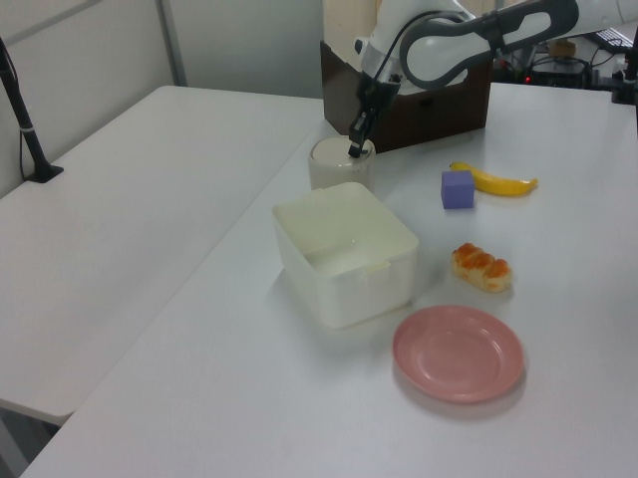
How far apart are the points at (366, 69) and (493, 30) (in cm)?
25.8
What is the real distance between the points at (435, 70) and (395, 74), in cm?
14.3
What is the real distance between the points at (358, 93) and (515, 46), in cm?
31.5
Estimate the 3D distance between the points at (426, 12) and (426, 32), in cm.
9.6
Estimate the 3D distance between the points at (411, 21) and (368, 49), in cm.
9.7
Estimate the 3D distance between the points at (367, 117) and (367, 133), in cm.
5.2
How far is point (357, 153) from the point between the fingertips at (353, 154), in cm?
1.5
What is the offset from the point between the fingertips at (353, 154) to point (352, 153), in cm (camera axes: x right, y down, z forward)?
-0.3, 0.0, -1.6
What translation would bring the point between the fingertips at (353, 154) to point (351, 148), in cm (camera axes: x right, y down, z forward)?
-0.5, -0.9, -2.1
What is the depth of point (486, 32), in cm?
87.8
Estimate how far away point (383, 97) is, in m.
1.088
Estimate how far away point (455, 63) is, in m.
0.911
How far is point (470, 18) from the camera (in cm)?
98.8
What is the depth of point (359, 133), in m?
1.115
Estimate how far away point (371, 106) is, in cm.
110.2
